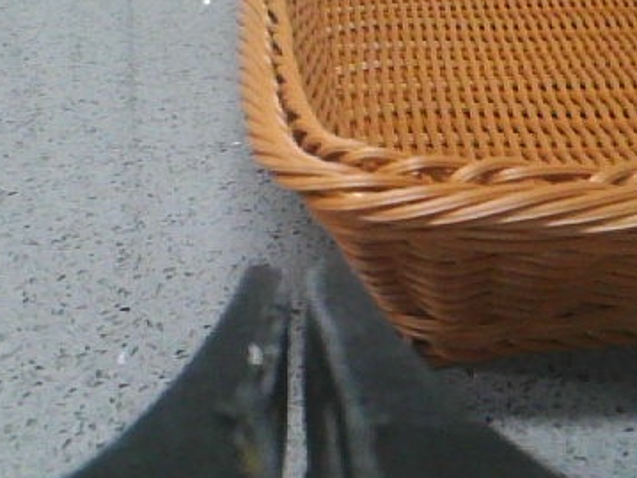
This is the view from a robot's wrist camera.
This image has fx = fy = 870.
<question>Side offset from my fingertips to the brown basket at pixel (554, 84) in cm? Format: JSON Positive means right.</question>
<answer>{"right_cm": 10.6}</answer>
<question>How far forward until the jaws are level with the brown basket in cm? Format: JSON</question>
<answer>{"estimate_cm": 22.8}</answer>
